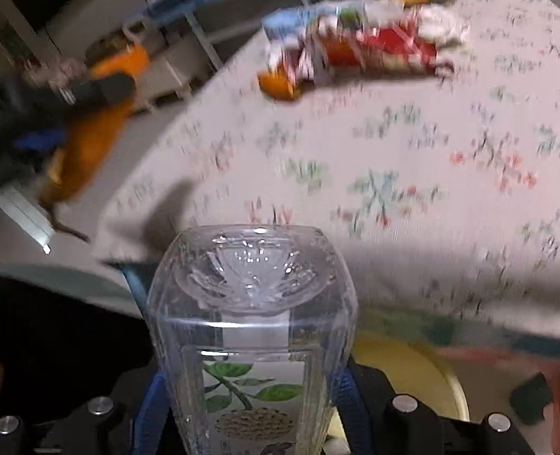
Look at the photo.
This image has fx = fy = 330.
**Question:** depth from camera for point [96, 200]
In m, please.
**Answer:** 1.390 m

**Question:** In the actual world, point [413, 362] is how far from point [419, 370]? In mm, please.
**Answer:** 11 mm

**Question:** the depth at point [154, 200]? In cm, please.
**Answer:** 24.4 cm

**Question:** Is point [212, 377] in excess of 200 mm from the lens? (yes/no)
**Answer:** no

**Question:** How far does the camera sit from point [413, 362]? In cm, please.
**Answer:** 28.4 cm

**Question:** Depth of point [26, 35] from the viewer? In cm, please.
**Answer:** 187.7 cm

